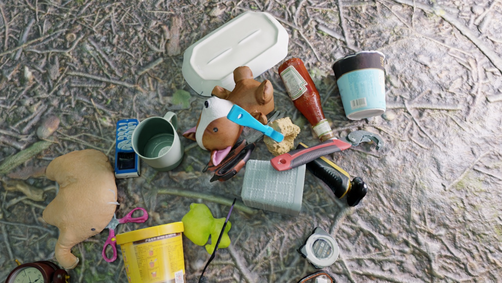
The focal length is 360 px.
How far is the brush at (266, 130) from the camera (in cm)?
65.6
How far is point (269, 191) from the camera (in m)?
0.65
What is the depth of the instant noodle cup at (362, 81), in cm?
75.4
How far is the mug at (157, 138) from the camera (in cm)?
71.5
